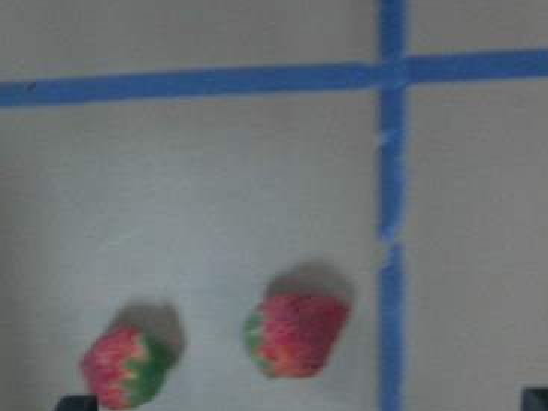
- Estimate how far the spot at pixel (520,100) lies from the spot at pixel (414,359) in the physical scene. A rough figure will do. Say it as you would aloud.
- eleven centimetres
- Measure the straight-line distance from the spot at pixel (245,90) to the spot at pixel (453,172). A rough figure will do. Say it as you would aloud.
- eight centimetres
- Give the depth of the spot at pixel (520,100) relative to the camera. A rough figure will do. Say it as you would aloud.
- twenty-four centimetres
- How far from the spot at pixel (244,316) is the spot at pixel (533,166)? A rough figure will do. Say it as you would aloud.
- twelve centimetres
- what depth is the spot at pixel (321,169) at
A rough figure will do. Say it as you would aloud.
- twenty-six centimetres
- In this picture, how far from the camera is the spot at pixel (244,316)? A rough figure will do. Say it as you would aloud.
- twenty-eight centimetres
